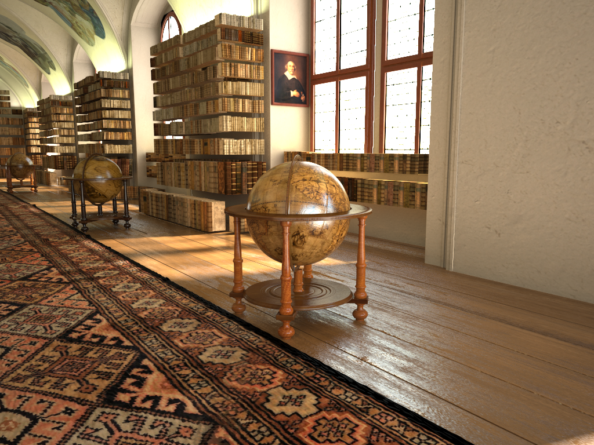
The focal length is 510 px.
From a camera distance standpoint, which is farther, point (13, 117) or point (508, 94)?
point (13, 117)

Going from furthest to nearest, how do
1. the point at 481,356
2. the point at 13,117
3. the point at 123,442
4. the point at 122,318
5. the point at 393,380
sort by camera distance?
the point at 13,117 → the point at 122,318 → the point at 481,356 → the point at 393,380 → the point at 123,442

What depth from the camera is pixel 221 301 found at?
5089 mm

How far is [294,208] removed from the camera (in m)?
4.04

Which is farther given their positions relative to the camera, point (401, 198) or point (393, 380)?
point (401, 198)

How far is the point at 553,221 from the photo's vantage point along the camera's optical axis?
527cm

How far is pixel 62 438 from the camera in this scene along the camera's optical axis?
2.62m

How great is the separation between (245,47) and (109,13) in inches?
293

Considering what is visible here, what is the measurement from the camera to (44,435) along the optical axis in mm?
2640

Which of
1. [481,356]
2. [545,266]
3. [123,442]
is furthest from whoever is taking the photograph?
[545,266]

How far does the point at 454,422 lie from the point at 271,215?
76.8 inches

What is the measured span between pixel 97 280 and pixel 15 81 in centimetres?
2875

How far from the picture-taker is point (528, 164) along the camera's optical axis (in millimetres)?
5436

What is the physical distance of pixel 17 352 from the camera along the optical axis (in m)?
3.74

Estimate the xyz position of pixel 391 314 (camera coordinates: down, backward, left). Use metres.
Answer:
(0.75, -4.69, -0.86)

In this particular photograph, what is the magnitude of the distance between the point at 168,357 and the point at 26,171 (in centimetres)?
1761

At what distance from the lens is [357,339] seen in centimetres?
405

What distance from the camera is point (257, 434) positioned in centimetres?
265

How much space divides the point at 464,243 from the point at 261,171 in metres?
4.51

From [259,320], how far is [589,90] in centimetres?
377

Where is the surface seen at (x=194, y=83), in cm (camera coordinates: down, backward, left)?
(-293, -1005, 201)

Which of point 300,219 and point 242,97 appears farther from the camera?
point 242,97

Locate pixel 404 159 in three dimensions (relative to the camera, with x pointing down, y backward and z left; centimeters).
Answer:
(-104, -733, -152)
